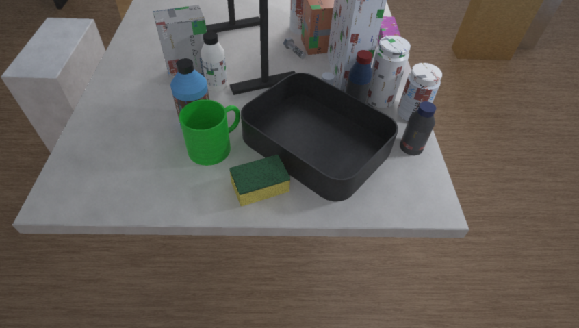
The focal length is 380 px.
Find the distance between the jar at (x=419, y=88) and the bottle at (x=360, y=76). Use a full sentence. Answer: The straight-line distance between the jar at (x=419, y=88) and the bottle at (x=360, y=76) is 0.118m.
So how far away from us is the jar at (x=419, y=88) in this picture? Use a full sentence. Answer: The estimated depth of the jar at (x=419, y=88) from the camera is 0.749m.
Give me the depth of the bin at (x=319, y=134). Use a full sentence. Answer: Looking through the camera, the bin at (x=319, y=134) is about 0.782m away.
How far away from the viewer does the point at (x=376, y=192) sit? Use a full sentence. Answer: The camera is separated from the point at (x=376, y=192) by 0.694m.
